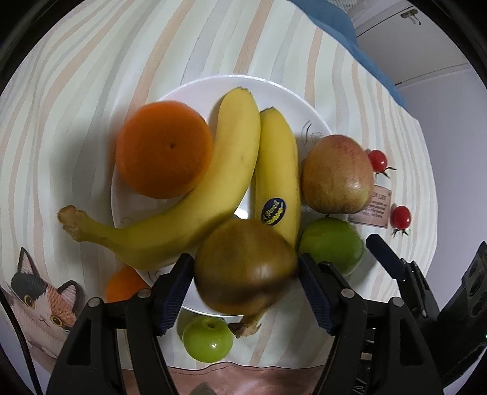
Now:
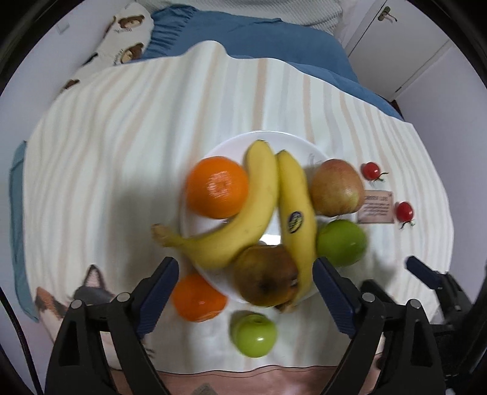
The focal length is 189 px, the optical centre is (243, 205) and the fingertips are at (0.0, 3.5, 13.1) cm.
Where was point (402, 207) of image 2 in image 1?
[399, 212]
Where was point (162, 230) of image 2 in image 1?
[71, 219]
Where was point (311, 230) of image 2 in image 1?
[294, 227]
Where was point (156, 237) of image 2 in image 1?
[66, 228]
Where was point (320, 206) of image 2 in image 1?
[313, 197]
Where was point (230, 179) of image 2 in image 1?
[185, 137]
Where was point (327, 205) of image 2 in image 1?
[327, 199]
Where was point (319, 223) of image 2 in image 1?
[303, 218]
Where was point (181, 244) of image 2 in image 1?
[103, 238]
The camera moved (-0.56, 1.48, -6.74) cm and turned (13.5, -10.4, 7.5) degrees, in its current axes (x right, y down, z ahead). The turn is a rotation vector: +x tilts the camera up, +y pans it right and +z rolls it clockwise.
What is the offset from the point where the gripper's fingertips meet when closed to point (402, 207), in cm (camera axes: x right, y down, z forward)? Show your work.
In image 1: (399, 212)
Lens distortion: large, but it mostly cancels out here
Without the rotation = (399, 212) rotated by (-13.5, 10.4, -7.5) degrees = (476, 236)
Disparity in x = 476 - 402 = 74 px
Pixels from centre = 476 - 243 = 233 px
Depth = (focal length * move right - pixels from centre * move ahead) / disparity = (189 * (-0.56) - 233 * (-6.74)) / 74 = (-105.84 - (-1570.42)) / 74 = 1464.58 / 74 = 19.8 cm
Right of the camera: about 22.5 cm
Down from the camera: about 0.2 cm
From the fingertips = (right, down, depth) - fingertips = (22.5, 0.2, 19.8) - (0.0, 3.5, 13.1) = (22.5, -3.3, 6.7) cm
Between the fingers? no
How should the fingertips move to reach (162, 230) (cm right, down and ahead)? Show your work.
In image 1: (71, 219)
Lens distortion: too large to triangulate
Depth: about 15.1 cm
Right of the camera: about -7.0 cm
Down from the camera: about 2.1 cm
From the fingertips = (right, down, depth) - fingertips = (-7.0, 2.1, 15.1) - (0.0, 3.5, 13.1) = (-7.0, -1.4, 2.0) cm
Between the fingers? no
